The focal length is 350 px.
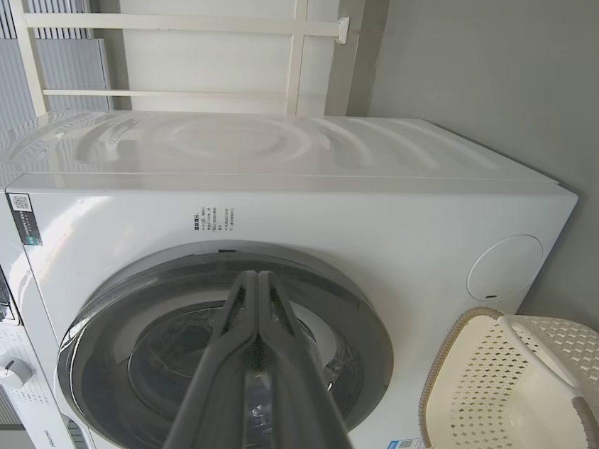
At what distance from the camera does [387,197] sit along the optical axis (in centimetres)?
39.1

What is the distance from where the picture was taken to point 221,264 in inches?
13.95

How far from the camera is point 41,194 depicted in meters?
0.324

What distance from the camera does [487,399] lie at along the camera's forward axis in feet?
1.799

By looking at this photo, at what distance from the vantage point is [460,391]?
53.6 centimetres

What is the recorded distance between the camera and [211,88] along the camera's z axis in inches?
40.65

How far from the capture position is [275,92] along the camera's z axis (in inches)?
42.09

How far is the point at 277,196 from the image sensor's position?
37.0cm
